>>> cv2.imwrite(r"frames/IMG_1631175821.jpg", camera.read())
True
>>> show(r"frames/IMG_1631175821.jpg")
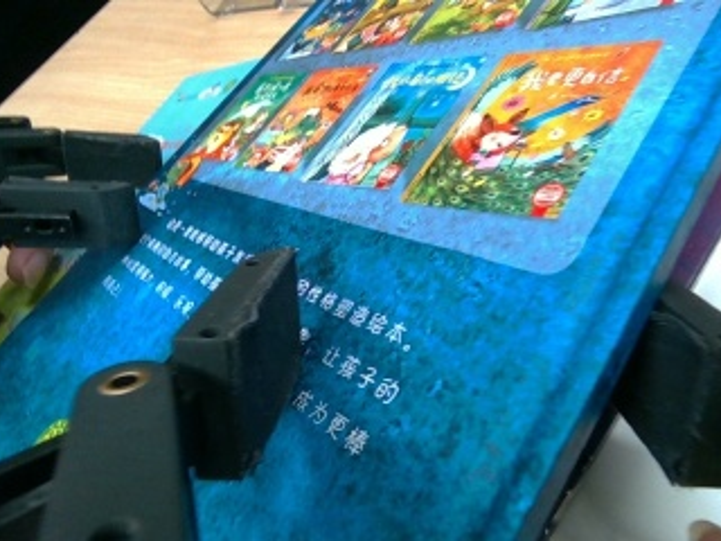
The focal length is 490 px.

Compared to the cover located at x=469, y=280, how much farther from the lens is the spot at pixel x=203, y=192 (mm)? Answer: About 107mm
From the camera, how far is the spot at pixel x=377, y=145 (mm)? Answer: About 138mm
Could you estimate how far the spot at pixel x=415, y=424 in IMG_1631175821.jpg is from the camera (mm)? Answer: About 76mm
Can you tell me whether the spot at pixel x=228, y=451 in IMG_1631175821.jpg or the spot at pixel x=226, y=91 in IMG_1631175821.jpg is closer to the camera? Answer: The spot at pixel x=228, y=451 in IMG_1631175821.jpg
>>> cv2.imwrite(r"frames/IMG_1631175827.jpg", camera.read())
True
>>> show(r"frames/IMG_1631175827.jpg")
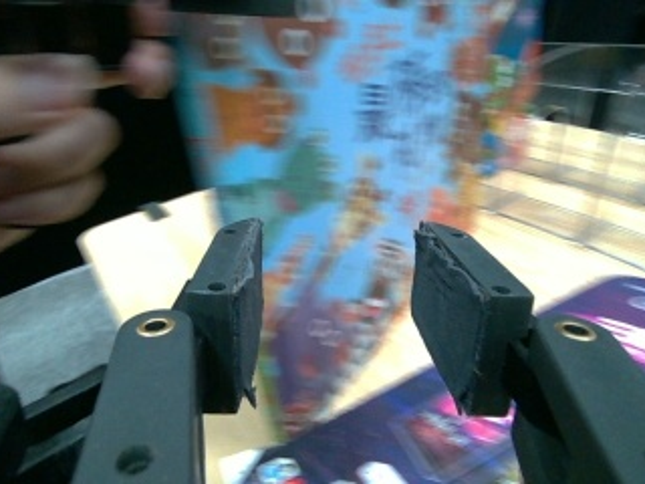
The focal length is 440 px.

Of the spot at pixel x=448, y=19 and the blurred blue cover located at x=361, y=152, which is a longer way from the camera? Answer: The spot at pixel x=448, y=19
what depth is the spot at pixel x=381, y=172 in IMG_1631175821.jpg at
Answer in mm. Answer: About 126mm
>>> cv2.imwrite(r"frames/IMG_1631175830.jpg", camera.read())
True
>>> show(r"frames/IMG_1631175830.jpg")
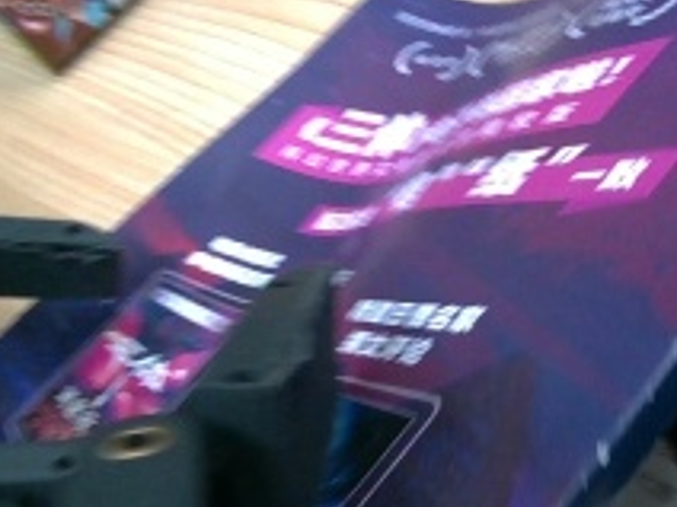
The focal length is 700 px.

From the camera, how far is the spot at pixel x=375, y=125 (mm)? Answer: About 213mm
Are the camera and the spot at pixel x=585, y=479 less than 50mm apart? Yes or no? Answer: No
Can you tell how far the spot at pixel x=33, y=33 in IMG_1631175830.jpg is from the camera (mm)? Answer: About 283mm
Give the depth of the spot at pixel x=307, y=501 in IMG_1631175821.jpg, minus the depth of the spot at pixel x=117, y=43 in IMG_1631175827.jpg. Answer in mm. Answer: -64mm
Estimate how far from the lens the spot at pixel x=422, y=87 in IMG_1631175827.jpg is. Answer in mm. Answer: About 240mm
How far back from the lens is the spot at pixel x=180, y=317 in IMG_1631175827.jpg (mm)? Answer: About 73mm
